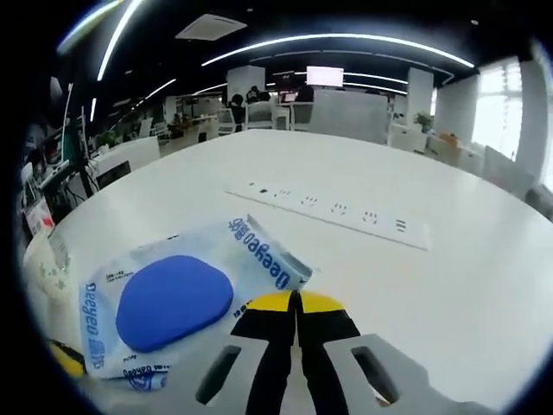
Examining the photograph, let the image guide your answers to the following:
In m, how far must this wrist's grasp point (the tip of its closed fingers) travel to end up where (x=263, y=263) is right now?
0.038

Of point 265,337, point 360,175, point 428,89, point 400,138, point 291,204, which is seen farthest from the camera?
point 428,89

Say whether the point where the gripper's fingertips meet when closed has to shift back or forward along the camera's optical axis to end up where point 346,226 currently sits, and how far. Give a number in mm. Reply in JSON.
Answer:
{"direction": "forward", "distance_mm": 76}

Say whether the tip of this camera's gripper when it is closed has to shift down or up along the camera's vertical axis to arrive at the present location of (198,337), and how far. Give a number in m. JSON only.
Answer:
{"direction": "down", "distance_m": 0.028}

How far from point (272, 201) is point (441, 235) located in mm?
239

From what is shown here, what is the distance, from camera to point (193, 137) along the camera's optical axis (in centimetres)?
416.6

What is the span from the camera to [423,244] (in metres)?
0.174

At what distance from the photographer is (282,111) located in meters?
2.854

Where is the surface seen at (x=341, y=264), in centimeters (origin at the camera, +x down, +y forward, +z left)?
(4.9, 15.7, -4.3)

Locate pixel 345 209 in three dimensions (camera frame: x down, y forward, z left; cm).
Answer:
(-0.1, 23.4, -6.7)

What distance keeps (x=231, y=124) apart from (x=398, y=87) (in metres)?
4.396

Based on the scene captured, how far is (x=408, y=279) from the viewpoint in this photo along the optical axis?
13.7 centimetres

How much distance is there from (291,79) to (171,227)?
3501 millimetres

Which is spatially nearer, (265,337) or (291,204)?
(265,337)

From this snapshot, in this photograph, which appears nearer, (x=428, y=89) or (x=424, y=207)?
(x=424, y=207)

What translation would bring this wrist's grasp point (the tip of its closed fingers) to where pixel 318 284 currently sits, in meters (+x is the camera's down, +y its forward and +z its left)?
(0.004, 0.012, -0.009)

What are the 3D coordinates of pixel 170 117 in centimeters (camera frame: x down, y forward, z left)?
(-266.0, 382.5, 350.6)

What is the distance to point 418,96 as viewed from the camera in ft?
10.876

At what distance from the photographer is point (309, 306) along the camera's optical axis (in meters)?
0.089

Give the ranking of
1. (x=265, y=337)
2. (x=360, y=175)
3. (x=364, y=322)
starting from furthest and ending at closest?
(x=360, y=175) > (x=364, y=322) > (x=265, y=337)

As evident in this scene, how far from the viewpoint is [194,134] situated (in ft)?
13.889

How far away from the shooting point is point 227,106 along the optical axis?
9.477 ft

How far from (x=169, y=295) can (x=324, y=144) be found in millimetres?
553

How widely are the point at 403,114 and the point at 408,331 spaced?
5467mm

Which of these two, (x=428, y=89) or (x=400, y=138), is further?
(x=428, y=89)

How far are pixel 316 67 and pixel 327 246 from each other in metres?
3.183

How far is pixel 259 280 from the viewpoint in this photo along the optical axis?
0.411ft
